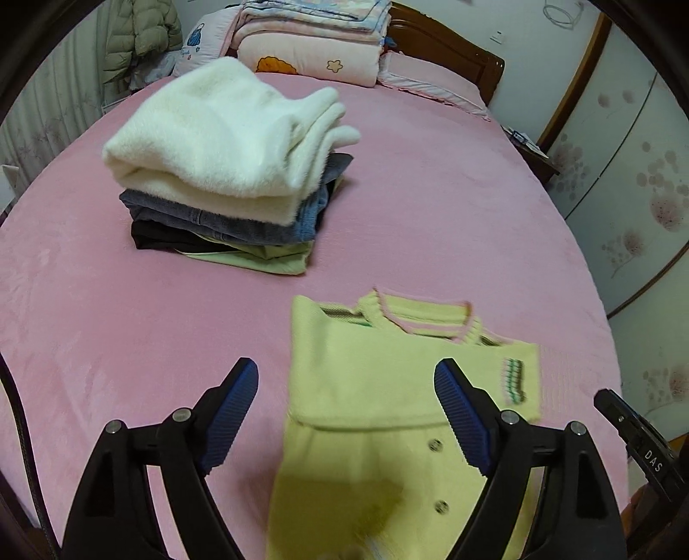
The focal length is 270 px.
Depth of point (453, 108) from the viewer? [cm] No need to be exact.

~98 cm

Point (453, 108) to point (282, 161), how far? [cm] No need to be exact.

~124 cm

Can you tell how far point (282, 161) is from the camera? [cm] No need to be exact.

~22 cm

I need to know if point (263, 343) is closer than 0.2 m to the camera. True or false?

false

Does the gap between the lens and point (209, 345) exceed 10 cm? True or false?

true

